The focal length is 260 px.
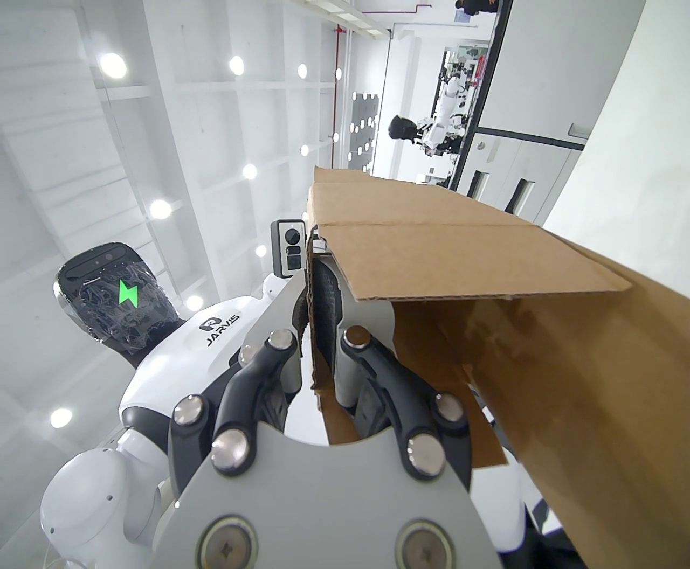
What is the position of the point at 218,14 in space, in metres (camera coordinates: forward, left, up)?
(3.293, 1.564, 3.640)

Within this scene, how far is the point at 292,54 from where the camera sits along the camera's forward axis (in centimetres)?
467.0

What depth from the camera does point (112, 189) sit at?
2795 millimetres

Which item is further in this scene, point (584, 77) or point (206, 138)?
point (206, 138)

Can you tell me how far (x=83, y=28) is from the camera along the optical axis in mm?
2255

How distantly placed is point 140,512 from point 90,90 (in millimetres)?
3686

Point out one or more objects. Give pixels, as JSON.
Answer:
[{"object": "carton", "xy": [432, 254]}]

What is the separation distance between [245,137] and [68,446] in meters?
5.05

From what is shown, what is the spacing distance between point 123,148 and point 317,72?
435.8cm

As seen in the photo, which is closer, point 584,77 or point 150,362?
point 150,362

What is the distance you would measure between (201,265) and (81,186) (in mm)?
1864

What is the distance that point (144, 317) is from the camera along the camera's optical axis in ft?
1.54

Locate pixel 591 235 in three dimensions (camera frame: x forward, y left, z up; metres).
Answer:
(0.388, -0.421, 0.069)

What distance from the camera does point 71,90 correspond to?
2227mm

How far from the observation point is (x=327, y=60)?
5.59 metres

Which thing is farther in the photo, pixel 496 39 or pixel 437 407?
pixel 496 39

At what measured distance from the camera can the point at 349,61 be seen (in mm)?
6014

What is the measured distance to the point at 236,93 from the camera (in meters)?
3.88
